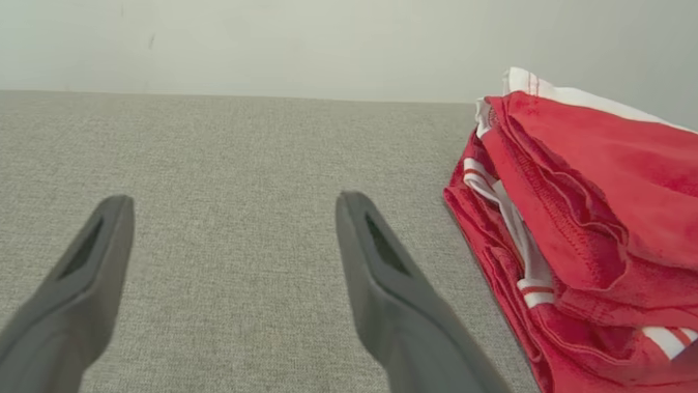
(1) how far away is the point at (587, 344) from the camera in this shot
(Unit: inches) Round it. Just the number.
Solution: 10
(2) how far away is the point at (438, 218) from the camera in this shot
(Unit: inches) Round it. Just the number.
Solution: 13
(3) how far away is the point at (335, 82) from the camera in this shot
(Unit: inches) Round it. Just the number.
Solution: 26
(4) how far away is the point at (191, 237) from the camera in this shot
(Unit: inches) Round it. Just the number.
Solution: 11
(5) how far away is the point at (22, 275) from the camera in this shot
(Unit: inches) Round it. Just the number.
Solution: 9
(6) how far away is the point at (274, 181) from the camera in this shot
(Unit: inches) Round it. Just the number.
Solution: 13
